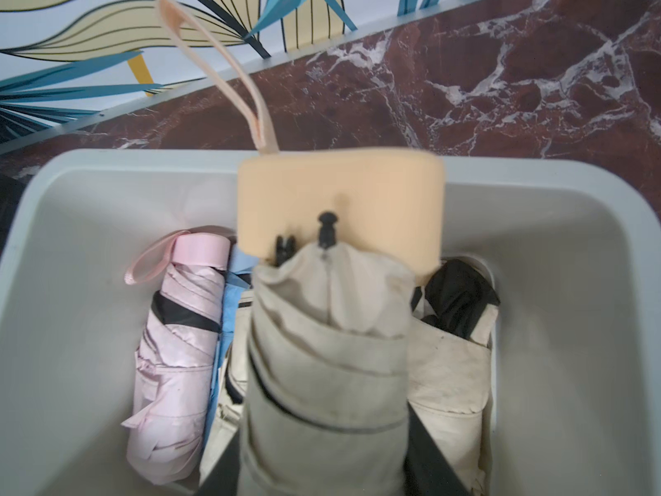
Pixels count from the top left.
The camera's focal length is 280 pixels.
Prompt: Estimate, in the real 3D scene, the distance from the surface at (41, 20) to the surface at (51, 116).
Response: 143 mm

Prompt: how far away is the surface at (41, 20) from the camera in this shot
Response: 270 mm

Prompt: Is the surface at (38, 29) less than 200 mm from the camera?
Response: no

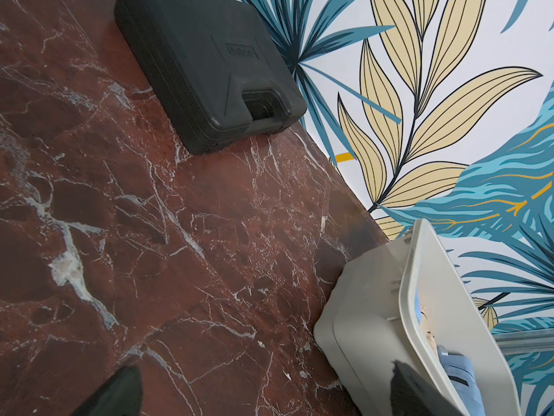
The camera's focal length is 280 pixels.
Prompt: Estimate, in the real 3D scene, the distance from the surface at (234, 329) to the surface at (143, 64).
Response: 299 mm

Prompt: how far away is the surface at (143, 64) from the camera in this shot
Response: 326 mm

Prompt: Is the surface at (82, 308) less than 100 mm from the camera?
Response: no

